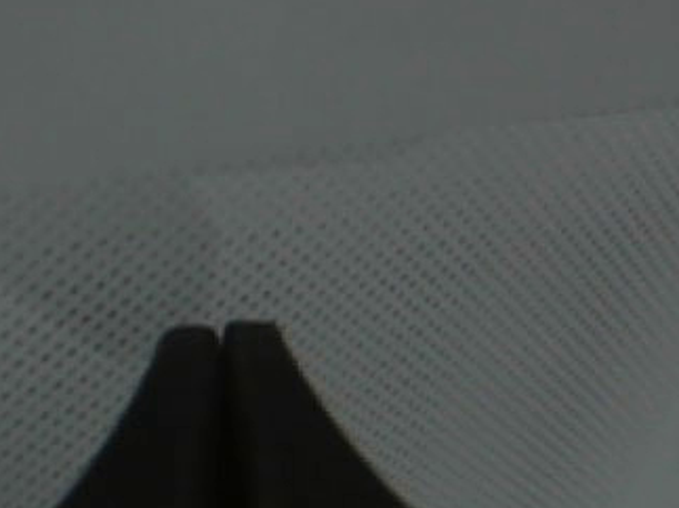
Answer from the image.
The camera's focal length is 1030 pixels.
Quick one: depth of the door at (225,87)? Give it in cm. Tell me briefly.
13 centimeters.

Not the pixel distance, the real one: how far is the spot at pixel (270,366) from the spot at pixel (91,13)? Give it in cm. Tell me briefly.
I'd say 5 centimeters.

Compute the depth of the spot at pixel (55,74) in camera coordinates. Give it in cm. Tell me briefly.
I'd estimate 12 centimeters.

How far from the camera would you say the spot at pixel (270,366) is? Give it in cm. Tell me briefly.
It's about 11 centimeters away.

